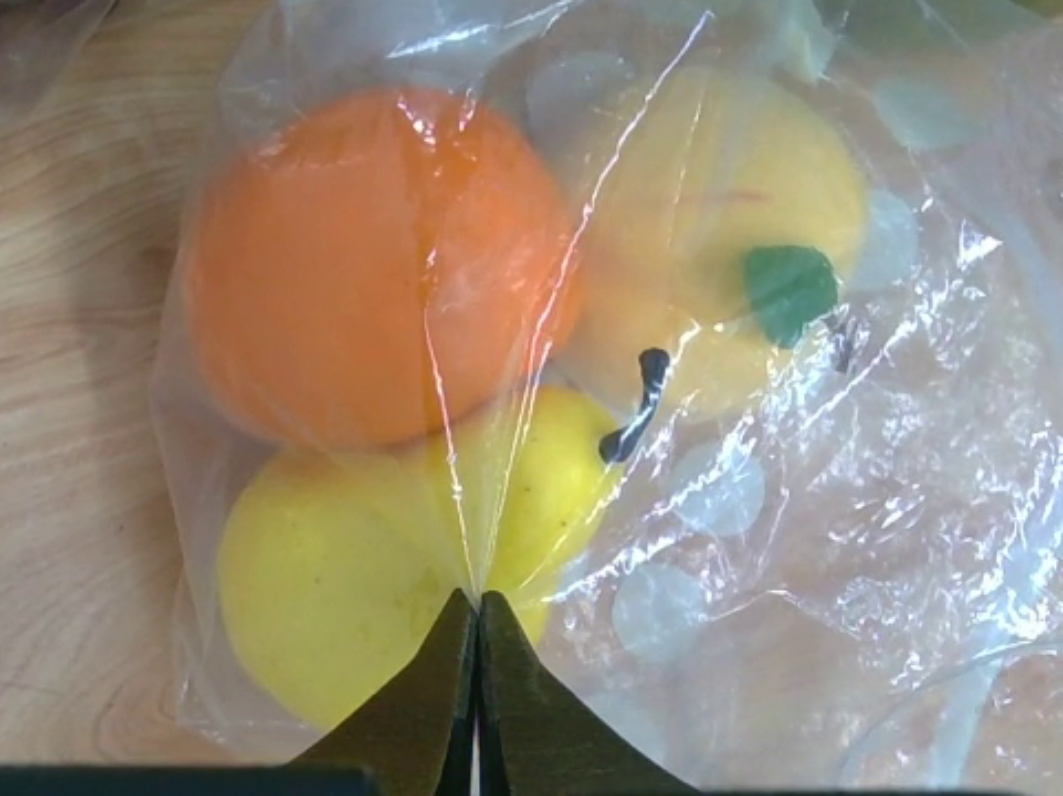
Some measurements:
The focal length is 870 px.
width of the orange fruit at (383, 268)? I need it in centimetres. About 7.4 centimetres, judging by the image.
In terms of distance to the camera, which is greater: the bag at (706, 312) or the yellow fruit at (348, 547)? The bag is more distant.
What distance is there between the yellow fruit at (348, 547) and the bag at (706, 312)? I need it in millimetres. Somewhere around 93 millimetres.
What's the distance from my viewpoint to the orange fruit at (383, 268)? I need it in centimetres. 14.9 centimetres, roughly.
